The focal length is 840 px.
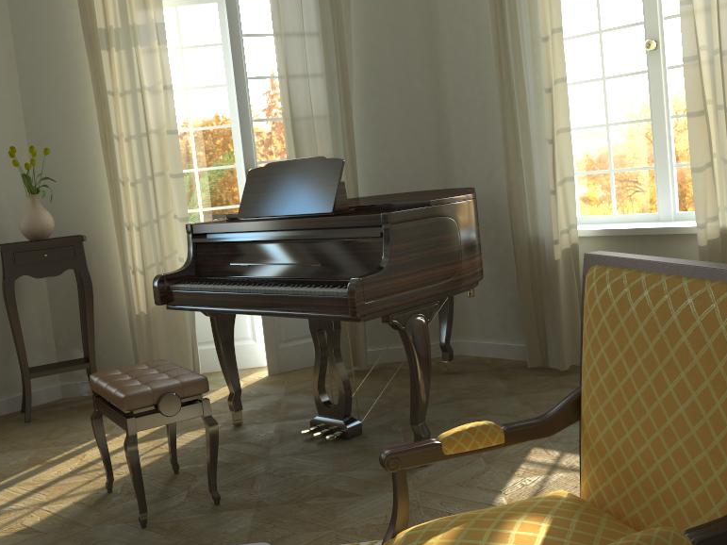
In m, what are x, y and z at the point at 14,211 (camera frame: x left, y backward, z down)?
(2.33, -5.62, -0.41)

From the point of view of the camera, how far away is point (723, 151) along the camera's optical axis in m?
4.32

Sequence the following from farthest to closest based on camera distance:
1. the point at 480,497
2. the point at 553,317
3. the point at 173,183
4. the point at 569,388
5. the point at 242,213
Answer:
the point at 173,183 → the point at 553,317 → the point at 569,388 → the point at 242,213 → the point at 480,497

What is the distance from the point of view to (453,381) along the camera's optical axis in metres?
5.20

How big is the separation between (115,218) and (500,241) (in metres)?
2.56

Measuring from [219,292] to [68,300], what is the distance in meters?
2.15

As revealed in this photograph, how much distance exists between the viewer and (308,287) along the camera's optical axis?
12.4 ft

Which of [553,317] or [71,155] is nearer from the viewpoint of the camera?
[553,317]

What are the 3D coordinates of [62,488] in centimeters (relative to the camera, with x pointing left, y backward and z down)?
(142, -401, 102)

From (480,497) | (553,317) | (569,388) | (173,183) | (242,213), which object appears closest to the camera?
(480,497)

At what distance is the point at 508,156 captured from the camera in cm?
512

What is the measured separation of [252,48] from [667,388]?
463 cm

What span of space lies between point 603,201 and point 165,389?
3144 mm

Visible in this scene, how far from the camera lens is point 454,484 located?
3.54 metres

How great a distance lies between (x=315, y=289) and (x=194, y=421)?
1653mm

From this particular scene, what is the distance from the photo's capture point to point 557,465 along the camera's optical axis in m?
3.62

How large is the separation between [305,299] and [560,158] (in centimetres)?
205

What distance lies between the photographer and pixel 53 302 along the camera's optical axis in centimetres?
580

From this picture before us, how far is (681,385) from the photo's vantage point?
161cm

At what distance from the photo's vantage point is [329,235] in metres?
3.80

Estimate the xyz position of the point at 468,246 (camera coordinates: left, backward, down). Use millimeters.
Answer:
(-497, -3959, -124)

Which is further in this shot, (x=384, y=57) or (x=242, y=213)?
(x=384, y=57)

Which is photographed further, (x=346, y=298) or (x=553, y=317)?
(x=553, y=317)
